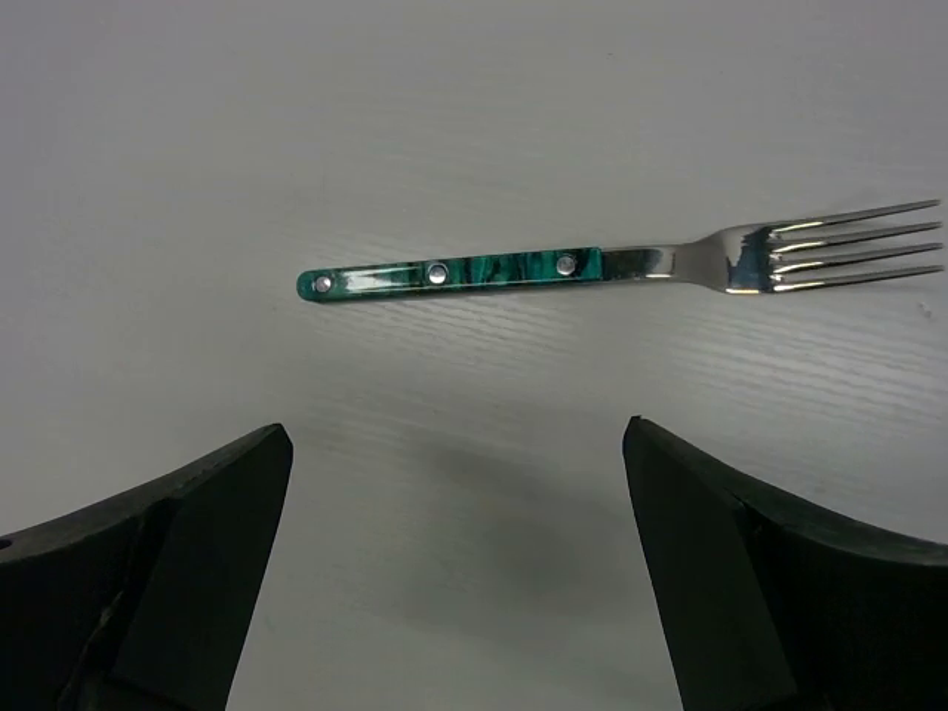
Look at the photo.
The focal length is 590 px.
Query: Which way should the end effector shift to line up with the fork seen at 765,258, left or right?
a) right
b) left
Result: a)
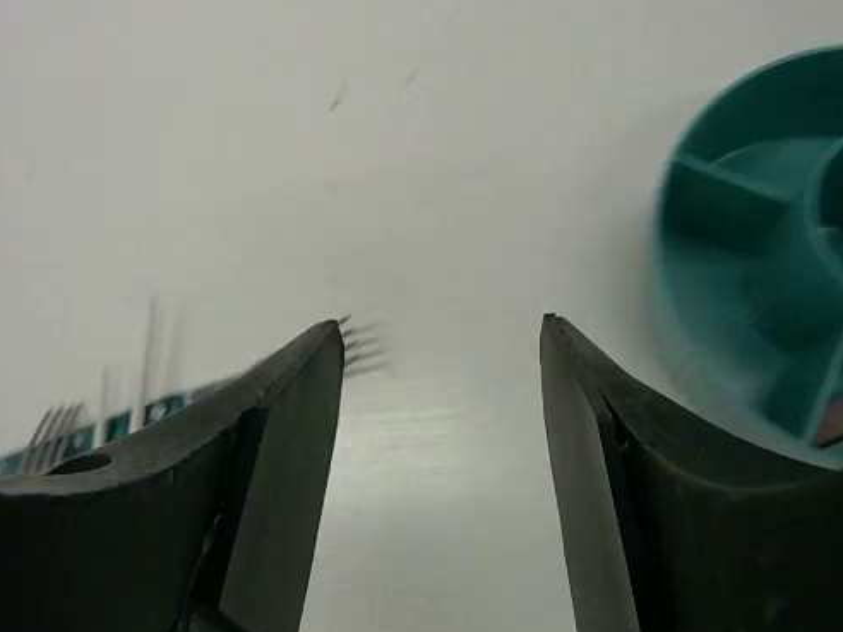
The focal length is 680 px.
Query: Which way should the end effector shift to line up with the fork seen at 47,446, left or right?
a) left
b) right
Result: a)
